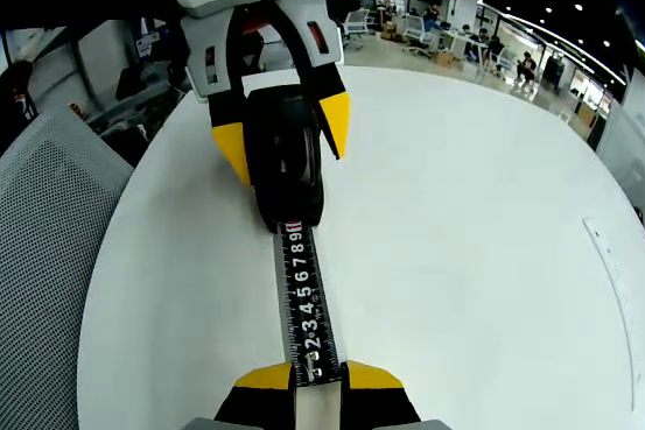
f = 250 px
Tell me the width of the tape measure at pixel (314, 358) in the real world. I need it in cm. 2.5cm
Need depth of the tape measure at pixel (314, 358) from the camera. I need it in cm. 11.8cm
